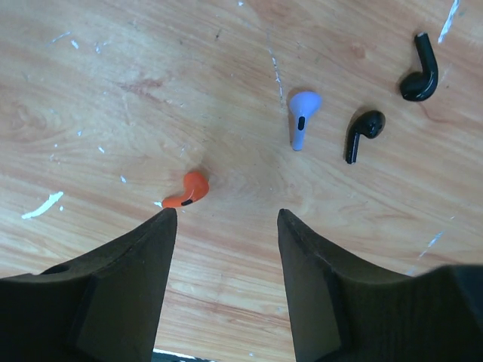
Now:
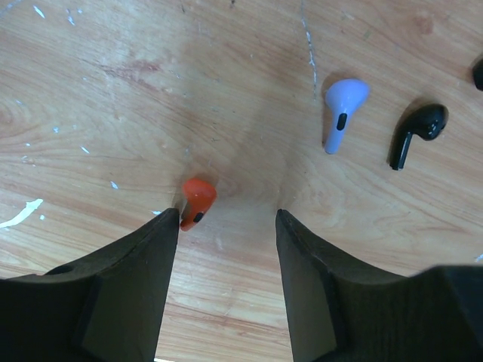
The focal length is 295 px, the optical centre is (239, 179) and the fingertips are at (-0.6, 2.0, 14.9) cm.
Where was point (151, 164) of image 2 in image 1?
[154, 161]
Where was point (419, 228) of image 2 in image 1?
[377, 215]
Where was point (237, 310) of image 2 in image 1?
[226, 296]
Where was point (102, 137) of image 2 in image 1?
[115, 139]
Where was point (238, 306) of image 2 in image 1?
[227, 292]
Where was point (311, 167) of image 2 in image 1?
[283, 163]
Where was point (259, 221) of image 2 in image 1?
[243, 210]
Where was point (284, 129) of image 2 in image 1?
[260, 131]
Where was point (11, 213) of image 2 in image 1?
[36, 205]
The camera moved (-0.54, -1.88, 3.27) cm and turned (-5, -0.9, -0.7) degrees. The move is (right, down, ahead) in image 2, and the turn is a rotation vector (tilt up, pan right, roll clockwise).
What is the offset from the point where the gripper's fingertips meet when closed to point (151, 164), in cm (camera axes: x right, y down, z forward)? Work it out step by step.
Match in image 1: (154, 161)
Lens distortion: small
Corrected for the turn = (154, 161) rotated by (5, 0.9, 0.7) degrees = (159, 134)
Shift in y = 134 - 164 = -30 px
Pixels from centre = 134 - 179 = -45 px
Depth = (focal length · move down - pixels from centre · move ahead) / shift = (295 · (-1.88) - (-45) · 3.27) / (-30) = (-554.6 - (-147.15)) / (-30) = -407.45 / (-30) = 13.6 cm
Right of the camera = (x - centre x) · depth / focal length = (151 - 239) · 13.6 / 295 = -4.1 cm
Down from the camera = (y - centre y) · depth / focal length = (164 - 179) · 13.6 / 295 = -0.7 cm
Offset = (right, down, depth) - fingertips = (-4.1, -0.7, 13.6) - (-0.6, 2.0, 14.9) = (-3.5, -2.7, -1.3) cm
Between the fingers? no
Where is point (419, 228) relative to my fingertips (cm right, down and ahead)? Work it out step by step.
Match in image 1: (377, 215)
Lens distortion: small
Corrected for the turn = (377, 215) rotated by (5, 0.9, 0.7) degrees = (381, 191)
Shift in x = 381 - 419 = -38 px
Pixels from centre = 381 - 239 = 142 px
Depth = (focal length · move right - pixels from centre · move ahead) / shift = (295 · (-0.54) - 142 · 3.27) / (-38) = (-159.3 - 464.34) / (-38) = -623.64 / (-38) = 16.4 cm
Right of the camera ≈ 10.2 cm
Down from the camera ≈ 2.8 cm
Offset = (right, down, depth) - fingertips = (10.2, 2.8, 16.4) - (-0.6, 2.0, 14.9) = (10.8, 0.8, 1.5) cm
Between the fingers? no
